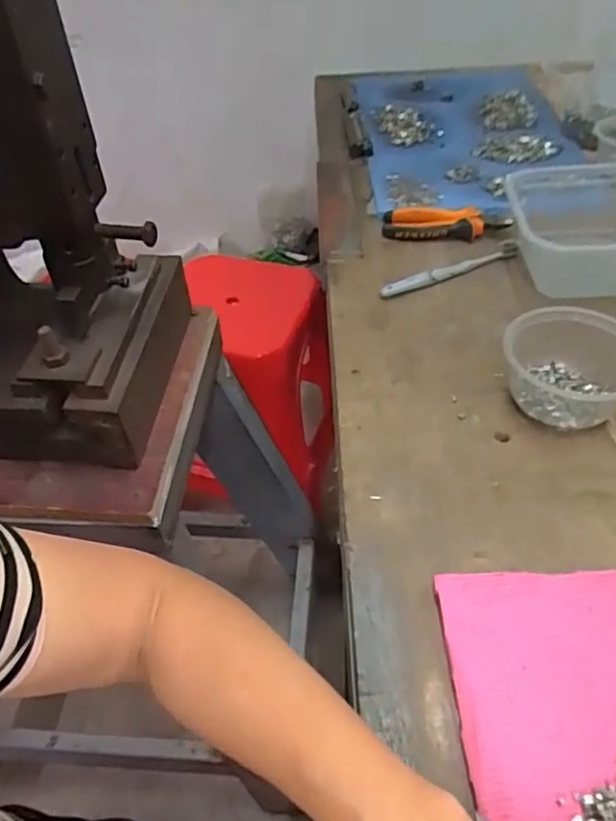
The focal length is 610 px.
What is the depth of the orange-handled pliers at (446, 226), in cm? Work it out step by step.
Edge pixels: (382, 222), (512, 224)
Real size parallel to the image plane ≈ 15.9 cm
Size in the image = √((512 - 382)² + (224 - 222)²) = 130 px
Depth = focal length · real size / size in the image = 610 · 15.9 / 130 = 74.6 cm
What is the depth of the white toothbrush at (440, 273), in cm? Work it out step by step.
Edge pixels: (379, 295), (518, 246)
Real size parallel to the image plane ≈ 16.6 cm
Size in the image = √((518 - 379)² + (295 - 246)²) = 147 px
Depth = focal length · real size / size in the image = 610 · 16.6 / 147 = 68.9 cm
